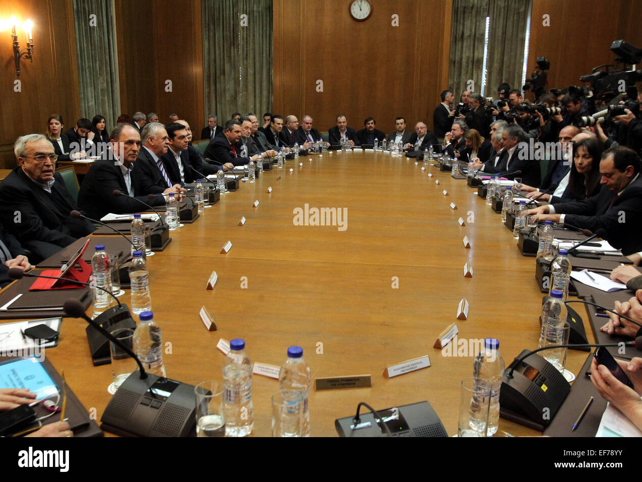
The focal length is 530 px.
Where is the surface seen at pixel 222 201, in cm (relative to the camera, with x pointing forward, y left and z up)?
(374, 70, 28)

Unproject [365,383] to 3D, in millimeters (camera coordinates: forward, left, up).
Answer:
(1367, -115, -370)

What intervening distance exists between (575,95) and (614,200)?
265cm

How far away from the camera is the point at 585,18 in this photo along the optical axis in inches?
322

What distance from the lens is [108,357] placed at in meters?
1.46

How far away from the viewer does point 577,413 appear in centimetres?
125

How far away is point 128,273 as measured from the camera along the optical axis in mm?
1985

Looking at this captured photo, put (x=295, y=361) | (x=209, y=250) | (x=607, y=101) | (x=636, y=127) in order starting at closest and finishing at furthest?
(x=295, y=361) < (x=209, y=250) < (x=636, y=127) < (x=607, y=101)

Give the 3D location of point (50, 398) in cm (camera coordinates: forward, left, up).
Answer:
(125, 64, -38)

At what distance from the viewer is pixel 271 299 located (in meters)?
1.94

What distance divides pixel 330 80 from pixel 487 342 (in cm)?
890

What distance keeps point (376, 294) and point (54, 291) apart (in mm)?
1188

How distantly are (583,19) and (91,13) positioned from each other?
733 cm

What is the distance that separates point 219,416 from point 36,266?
151 centimetres

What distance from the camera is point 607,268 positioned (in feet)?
7.54

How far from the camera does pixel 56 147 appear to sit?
621cm

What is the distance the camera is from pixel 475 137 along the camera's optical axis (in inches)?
255

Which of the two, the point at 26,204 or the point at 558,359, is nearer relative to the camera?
the point at 558,359

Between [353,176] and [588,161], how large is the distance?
207cm

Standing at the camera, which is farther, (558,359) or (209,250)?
(209,250)

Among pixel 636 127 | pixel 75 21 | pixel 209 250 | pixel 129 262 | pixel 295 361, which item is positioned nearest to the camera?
pixel 295 361

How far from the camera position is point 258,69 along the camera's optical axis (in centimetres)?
976

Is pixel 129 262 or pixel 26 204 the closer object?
pixel 129 262
